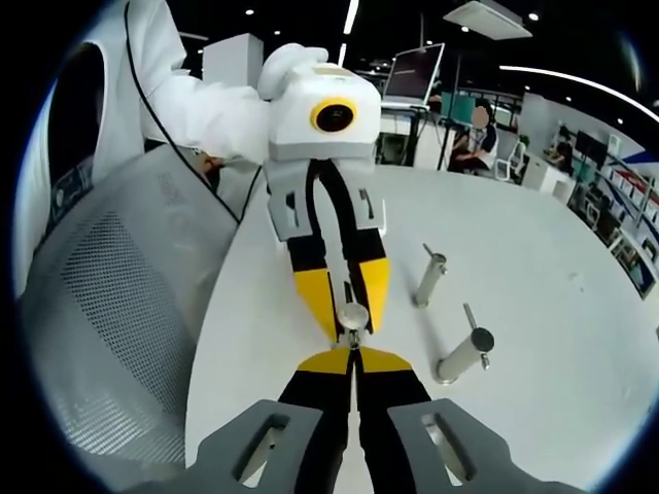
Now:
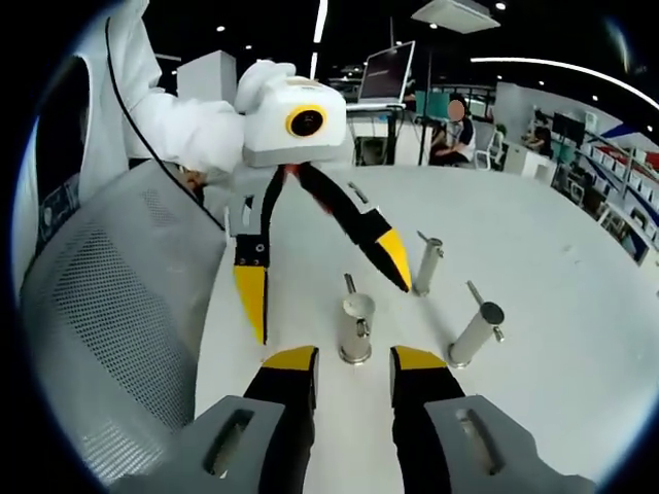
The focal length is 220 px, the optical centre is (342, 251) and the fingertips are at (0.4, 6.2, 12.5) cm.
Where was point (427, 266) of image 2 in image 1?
[429, 279]
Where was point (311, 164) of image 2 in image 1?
[332, 161]
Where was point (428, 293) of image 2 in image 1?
[427, 306]
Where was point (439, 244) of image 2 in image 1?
[442, 261]
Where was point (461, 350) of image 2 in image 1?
[449, 367]
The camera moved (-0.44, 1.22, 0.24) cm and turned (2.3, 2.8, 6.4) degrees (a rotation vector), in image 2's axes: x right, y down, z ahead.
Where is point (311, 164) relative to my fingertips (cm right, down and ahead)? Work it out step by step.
Match in image 1: (332, 161)
Lens distortion: small
Without the rotation = (332, 161) rotated by (-2.3, -2.8, -6.4) degrees = (312, 173)
Disparity in y = 173 - 164 = 9 px, too small to triangulate
Depth by eye ~ 17.0 cm
Right of the camera ~ -2.6 cm
Down from the camera ~ -7.2 cm
Offset = (right, down, depth) - fingertips = (-2.6, -7.2, 17.0) - (0.4, 6.2, 12.5) = (-3.0, -13.4, 4.5) cm
Is that point where the fingertips would close? no
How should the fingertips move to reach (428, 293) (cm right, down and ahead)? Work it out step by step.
Match in image 1: (427, 306)
Lens distortion: small
Without the rotation = (427, 306) rotated by (-2.3, -2.8, -6.4) degrees = (422, 305)
Disparity in y = 305 - 293 = 12 px
Pixels from centre = 305 - 251 = 54 px
Depth = (focal length * move down - pixels from centre * move ahead) / disparity = (220 * 1.22 - 54 * 0.24) / 12 = (268.4 - 12.96) / 12 = 255.44 / 12 = 21.3 cm
Right of the camera ~ 8.9 cm
Down from the camera ~ 4.4 cm
Offset = (right, down, depth) - fingertips = (8.9, 4.4, 21.3) - (0.4, 6.2, 12.5) = (8.5, -1.8, 8.8) cm
Is that point where the fingertips would close? no
